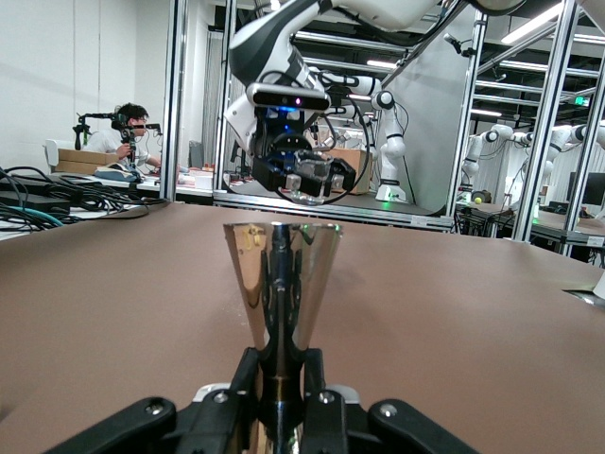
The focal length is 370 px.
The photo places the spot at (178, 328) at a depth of 34 cm.
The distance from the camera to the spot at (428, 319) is 44 cm.
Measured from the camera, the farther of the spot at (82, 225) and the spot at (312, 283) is the spot at (82, 225).
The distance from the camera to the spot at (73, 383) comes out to 25 cm.
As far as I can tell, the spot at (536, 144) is 116 cm from the camera.
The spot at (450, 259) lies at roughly 80 cm from the camera.
